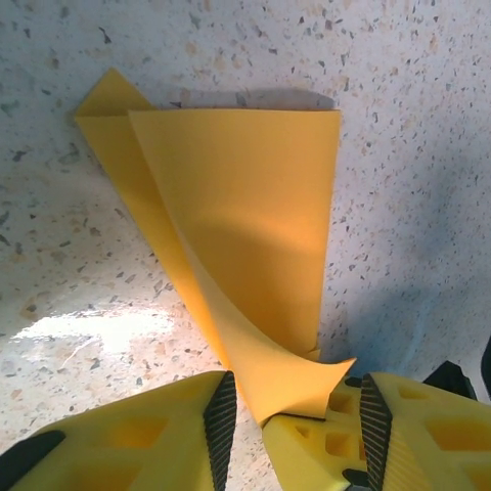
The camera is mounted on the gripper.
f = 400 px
How much reach is still needed along the approach axis to get level with the orange paper sheet at (225,188)?
Answer: 4.5 cm.
The orange paper sheet at (225,188): lateral and vertical shift needed to align the TCP?
Answer: Left by 2.2 cm, up by 3.4 cm.
